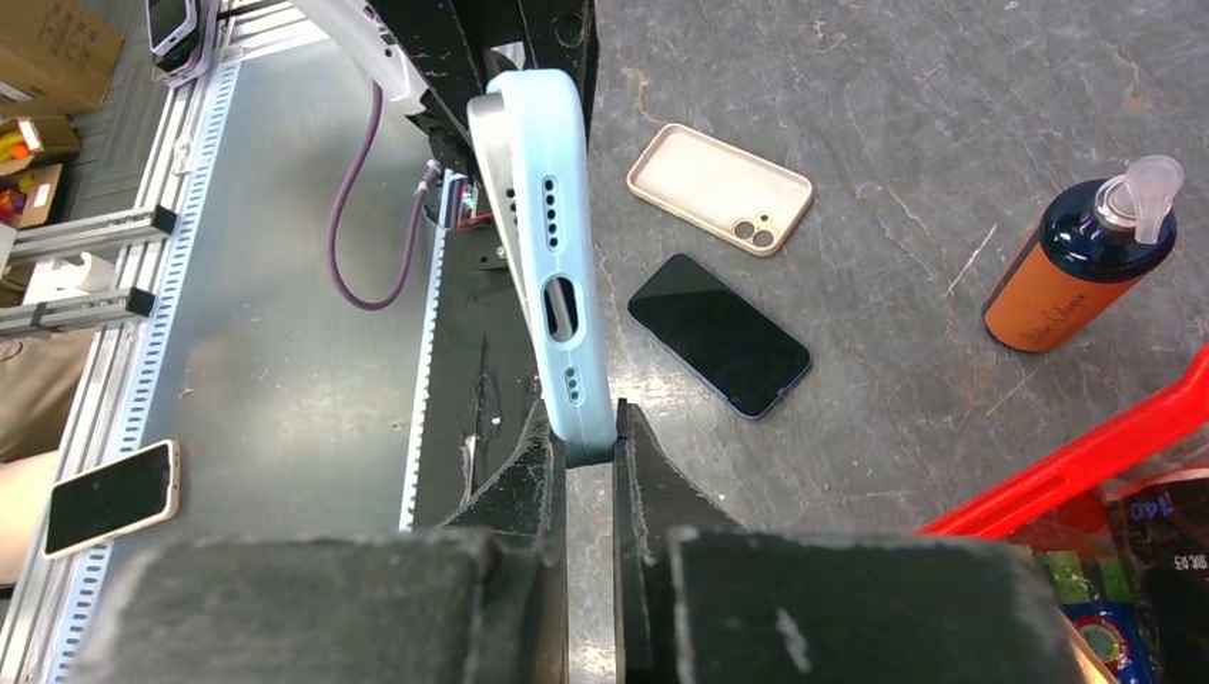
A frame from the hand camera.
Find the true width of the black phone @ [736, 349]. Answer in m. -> 0.070m
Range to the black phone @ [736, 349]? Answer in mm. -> 476mm
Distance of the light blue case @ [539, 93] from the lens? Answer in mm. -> 94mm
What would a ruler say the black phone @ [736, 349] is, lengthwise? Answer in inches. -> 5.7in
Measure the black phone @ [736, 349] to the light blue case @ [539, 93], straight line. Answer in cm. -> 40.1cm
